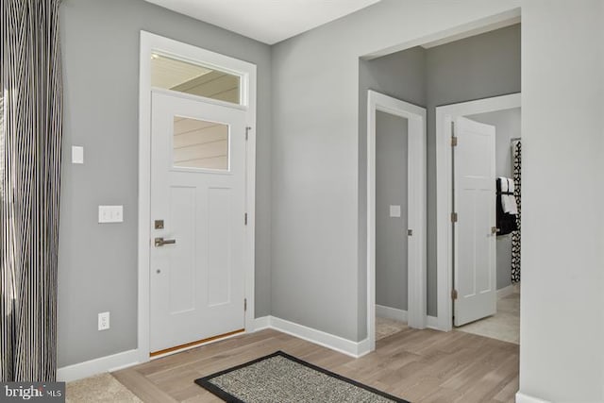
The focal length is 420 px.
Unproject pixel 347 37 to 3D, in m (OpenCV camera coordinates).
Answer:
(0.38, -1.35, 3.44)

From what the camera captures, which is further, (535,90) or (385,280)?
(385,280)

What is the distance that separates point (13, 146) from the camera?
2.50 m

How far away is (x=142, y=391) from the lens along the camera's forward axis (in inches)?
105

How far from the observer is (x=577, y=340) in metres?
2.28

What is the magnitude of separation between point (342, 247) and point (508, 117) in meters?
3.59

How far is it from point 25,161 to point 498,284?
535 cm

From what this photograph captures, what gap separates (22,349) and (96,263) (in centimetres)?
66

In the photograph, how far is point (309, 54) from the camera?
147 inches

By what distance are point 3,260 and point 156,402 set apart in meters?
1.25

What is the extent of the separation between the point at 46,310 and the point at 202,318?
4.03 feet

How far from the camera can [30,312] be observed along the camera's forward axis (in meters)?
2.53

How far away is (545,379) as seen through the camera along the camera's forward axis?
2.38 m

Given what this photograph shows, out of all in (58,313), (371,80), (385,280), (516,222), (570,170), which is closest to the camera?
(570,170)

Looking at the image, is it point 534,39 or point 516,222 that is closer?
point 534,39

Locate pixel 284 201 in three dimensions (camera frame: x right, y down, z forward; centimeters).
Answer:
(-17, 0, 395)

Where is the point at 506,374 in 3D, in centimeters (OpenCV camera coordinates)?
(146, 123, 298)

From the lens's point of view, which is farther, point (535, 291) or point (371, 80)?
point (371, 80)

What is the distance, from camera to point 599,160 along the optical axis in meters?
2.21

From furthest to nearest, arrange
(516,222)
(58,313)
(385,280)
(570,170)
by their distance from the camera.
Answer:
(516,222) > (385,280) > (58,313) > (570,170)

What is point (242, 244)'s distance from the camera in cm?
382

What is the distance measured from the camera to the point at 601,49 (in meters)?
2.21

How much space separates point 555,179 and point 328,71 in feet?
6.49
